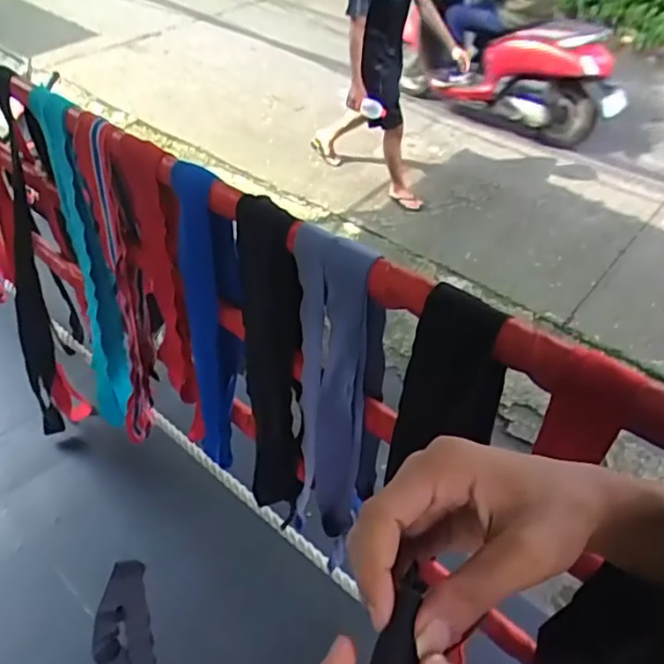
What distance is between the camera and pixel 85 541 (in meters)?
1.568

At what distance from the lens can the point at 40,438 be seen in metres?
1.798

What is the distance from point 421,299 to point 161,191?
45.8 centimetres

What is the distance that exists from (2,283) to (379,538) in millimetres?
1909

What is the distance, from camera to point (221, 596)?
1.424 m

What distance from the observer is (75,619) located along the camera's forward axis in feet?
4.628

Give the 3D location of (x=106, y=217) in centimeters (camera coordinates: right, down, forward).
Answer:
(-38.2, -19.5, 106.1)

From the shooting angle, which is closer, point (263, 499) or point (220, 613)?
point (263, 499)

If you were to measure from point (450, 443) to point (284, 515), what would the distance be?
120.5 cm

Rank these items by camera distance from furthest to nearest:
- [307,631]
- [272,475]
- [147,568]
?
1. [147,568]
2. [307,631]
3. [272,475]

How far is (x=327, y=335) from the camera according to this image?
75.6 centimetres

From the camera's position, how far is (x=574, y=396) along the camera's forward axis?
1.691 feet

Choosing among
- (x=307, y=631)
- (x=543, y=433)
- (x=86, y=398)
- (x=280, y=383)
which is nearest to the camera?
(x=543, y=433)

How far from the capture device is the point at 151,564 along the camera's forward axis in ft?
4.972

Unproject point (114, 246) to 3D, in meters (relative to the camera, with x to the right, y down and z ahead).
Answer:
(-0.382, -0.151, 1.101)

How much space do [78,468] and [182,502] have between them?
372 mm

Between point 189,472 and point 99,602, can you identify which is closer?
point 99,602

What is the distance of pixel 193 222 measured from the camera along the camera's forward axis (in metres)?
0.870

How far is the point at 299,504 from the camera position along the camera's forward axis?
103.9 cm

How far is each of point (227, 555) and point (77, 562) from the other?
1.242 ft

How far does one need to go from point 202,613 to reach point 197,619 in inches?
0.68

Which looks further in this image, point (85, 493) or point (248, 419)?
point (85, 493)

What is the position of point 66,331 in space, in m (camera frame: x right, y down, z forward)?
(-0.825, -0.001, 1.945)
